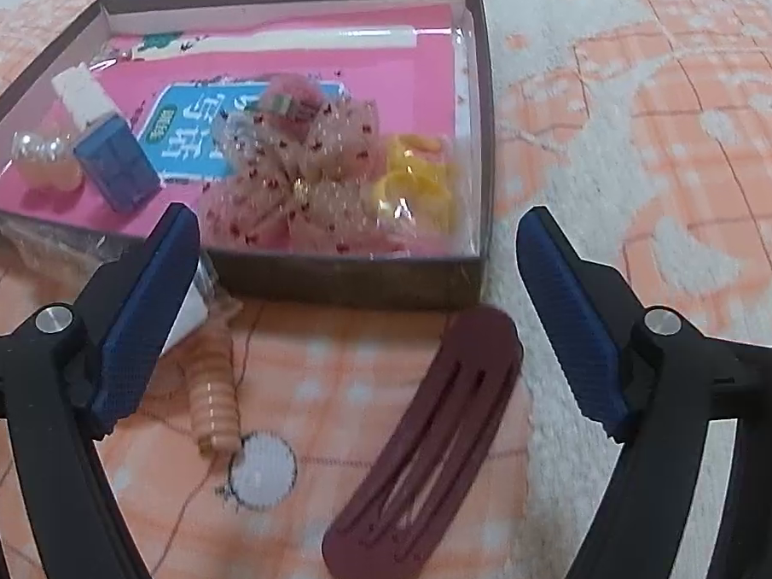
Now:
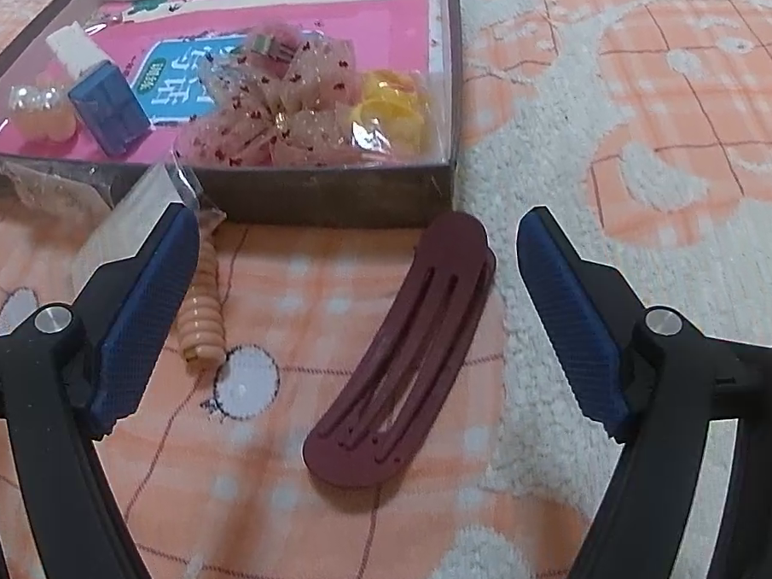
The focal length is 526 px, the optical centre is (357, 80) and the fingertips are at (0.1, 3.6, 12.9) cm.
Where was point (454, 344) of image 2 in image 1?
[479, 439]
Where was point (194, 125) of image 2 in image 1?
[207, 194]
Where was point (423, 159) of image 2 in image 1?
[452, 245]
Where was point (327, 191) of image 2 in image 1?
[350, 277]
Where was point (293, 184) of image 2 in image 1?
[314, 270]
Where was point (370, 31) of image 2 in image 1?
[393, 85]
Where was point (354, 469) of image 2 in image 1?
[374, 569]
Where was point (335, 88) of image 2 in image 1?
[358, 157]
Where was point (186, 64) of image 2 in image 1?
[198, 113]
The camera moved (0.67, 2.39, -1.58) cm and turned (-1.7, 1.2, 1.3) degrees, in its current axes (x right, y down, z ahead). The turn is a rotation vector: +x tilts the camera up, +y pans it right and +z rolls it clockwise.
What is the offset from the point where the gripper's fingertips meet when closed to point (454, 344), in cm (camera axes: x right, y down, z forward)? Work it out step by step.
In image 1: (479, 439)
Lens distortion: too large to triangulate
Estimated depth ≈ 16.2 cm
Right of the camera ≈ 3.3 cm
Down from the camera ≈ 9.0 cm
Offset = (right, down, depth) - fingertips = (3.3, 9.0, 16.2) - (0.1, 3.6, 12.9) = (3.2, 5.4, 3.3) cm
Is that point where the fingertips would close? no
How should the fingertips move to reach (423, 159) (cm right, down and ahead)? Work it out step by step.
In image 1: (452, 245)
Lens distortion: too large to triangulate
Estimated depth ≈ 21.6 cm
Right of the camera = (x - centre x) · depth / focal length = (423 - 357) · 21.6 / 526 = 2.7 cm
Down from the camera = (y - centre y) · depth / focal length = (159 - 80) · 21.6 / 526 = 3.2 cm
Offset = (right, down, depth) - fingertips = (2.7, 3.2, 21.6) - (0.1, 3.6, 12.9) = (2.6, -0.4, 8.7) cm
Is that point where the fingertips would close? no
